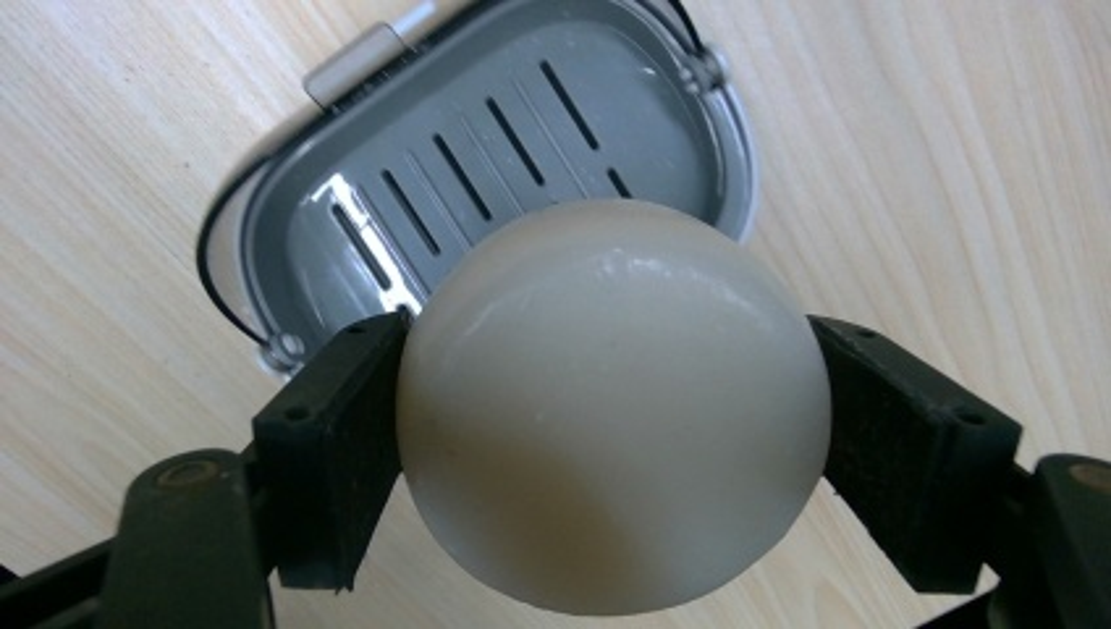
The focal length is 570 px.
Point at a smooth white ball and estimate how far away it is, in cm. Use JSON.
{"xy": [614, 386], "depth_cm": 7.6}
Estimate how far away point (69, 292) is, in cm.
17.7
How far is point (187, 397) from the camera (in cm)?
19.3
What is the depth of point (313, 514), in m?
0.07
